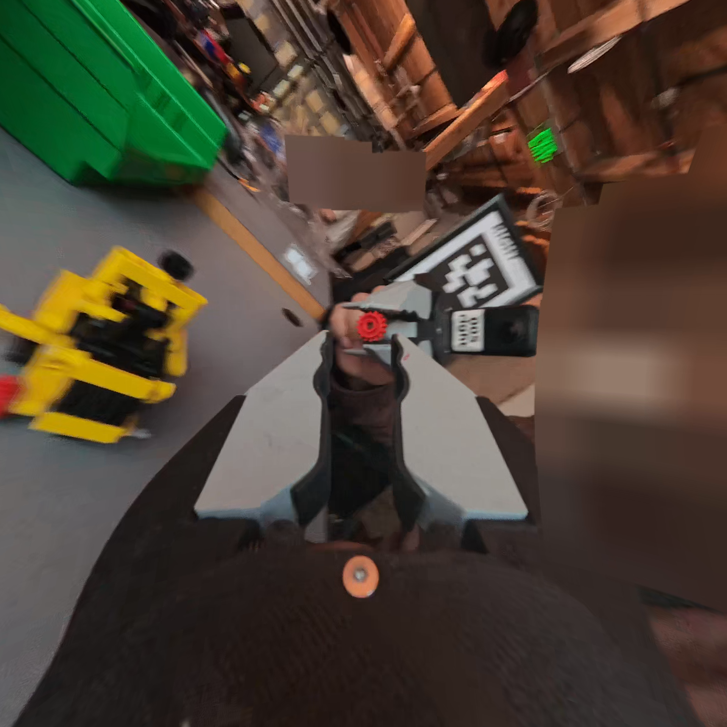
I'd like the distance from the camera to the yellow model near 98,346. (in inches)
4.8 inches

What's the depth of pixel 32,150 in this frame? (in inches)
8.8 inches

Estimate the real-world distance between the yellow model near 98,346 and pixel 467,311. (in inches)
10.7 inches

